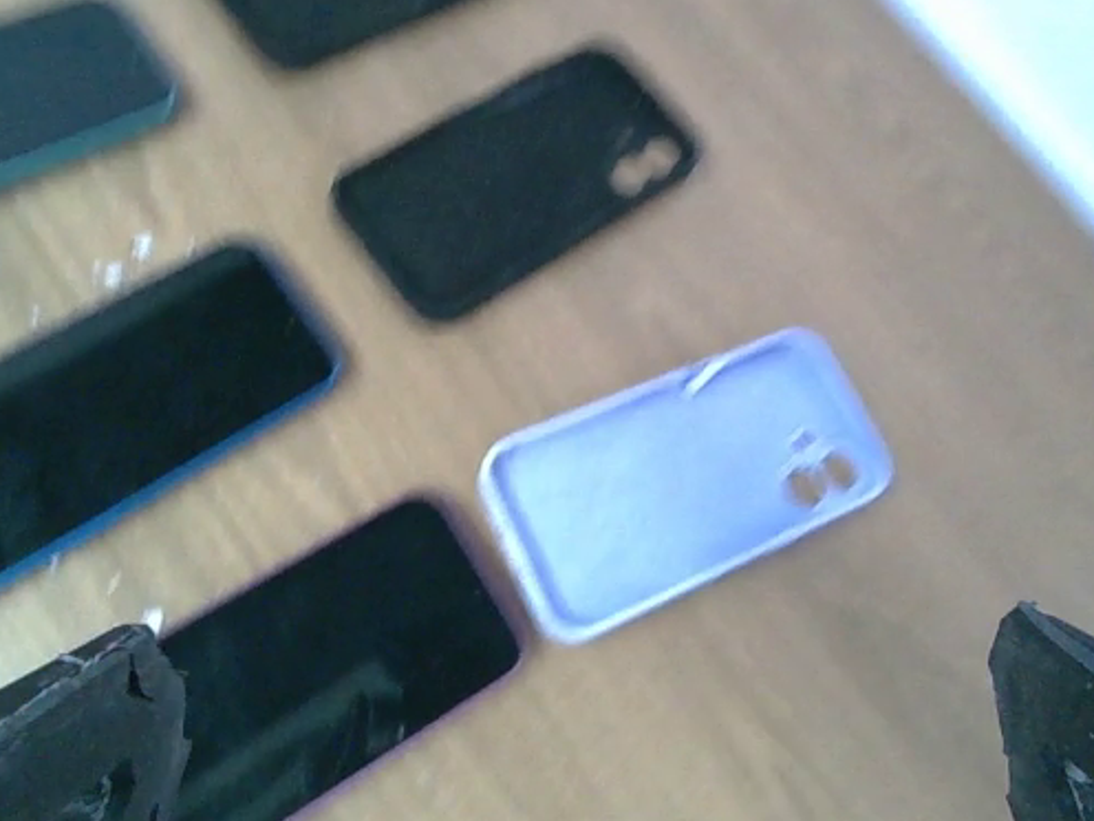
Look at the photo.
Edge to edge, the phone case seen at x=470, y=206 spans 0.076 m.
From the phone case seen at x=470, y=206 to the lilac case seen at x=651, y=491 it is 0.135 m.
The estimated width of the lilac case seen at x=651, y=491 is 0.077 m.
